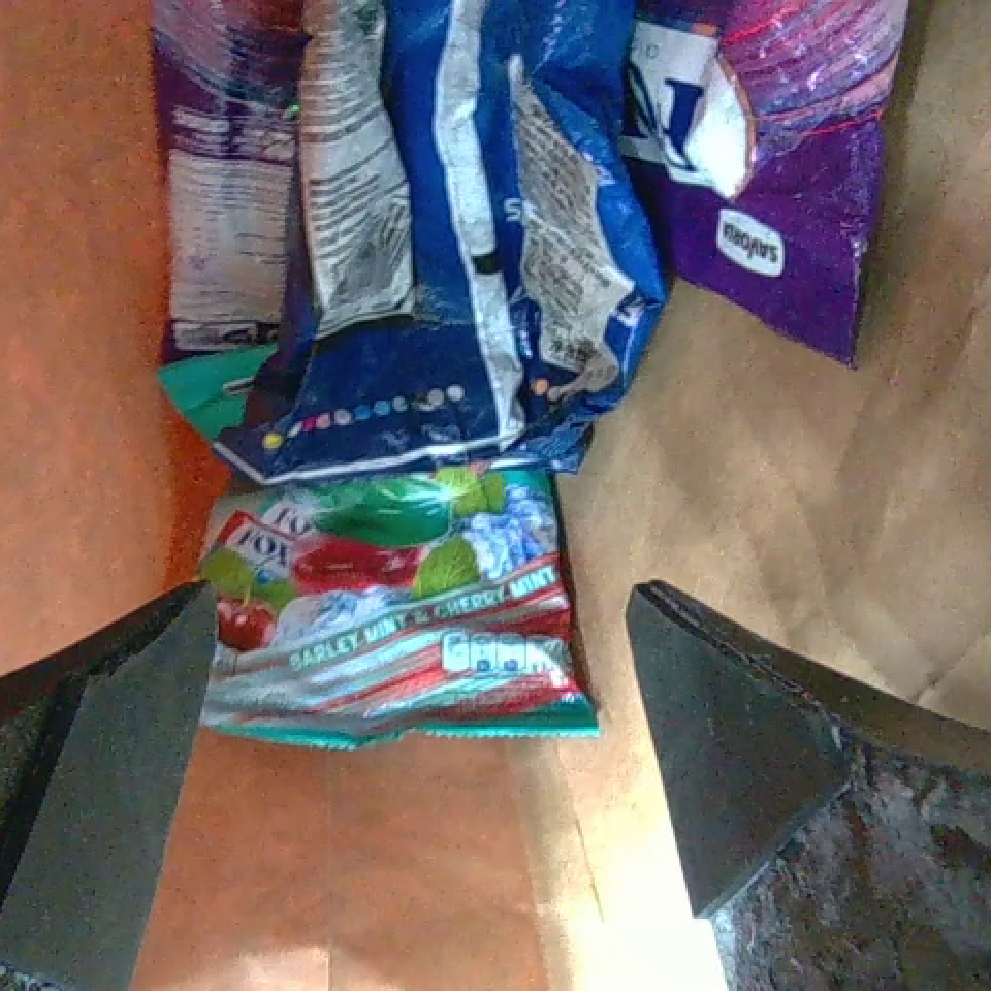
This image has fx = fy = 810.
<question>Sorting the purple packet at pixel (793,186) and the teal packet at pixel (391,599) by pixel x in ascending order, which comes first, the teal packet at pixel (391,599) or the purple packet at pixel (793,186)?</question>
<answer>the teal packet</answer>
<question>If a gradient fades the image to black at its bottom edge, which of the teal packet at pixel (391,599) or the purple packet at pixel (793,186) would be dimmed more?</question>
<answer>the teal packet</answer>
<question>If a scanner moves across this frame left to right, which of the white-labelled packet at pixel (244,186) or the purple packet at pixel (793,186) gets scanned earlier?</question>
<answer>the white-labelled packet</answer>
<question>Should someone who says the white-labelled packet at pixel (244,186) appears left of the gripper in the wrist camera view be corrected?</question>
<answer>no</answer>
